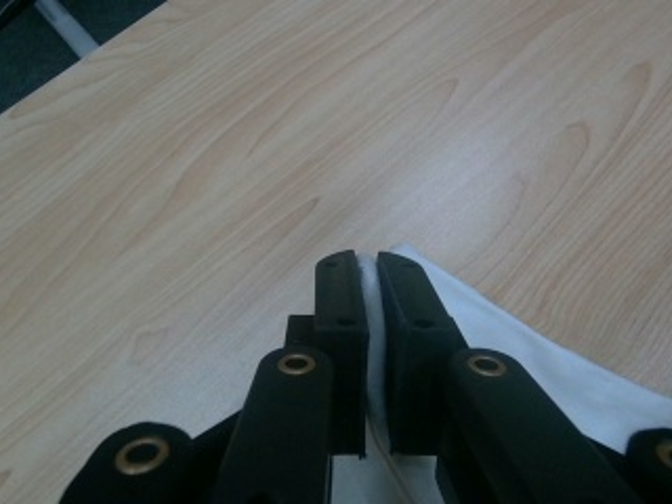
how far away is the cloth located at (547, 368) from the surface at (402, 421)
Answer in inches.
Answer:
4.4 in
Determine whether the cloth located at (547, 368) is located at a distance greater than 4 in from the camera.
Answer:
yes
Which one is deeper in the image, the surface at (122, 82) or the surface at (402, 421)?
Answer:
the surface at (122, 82)
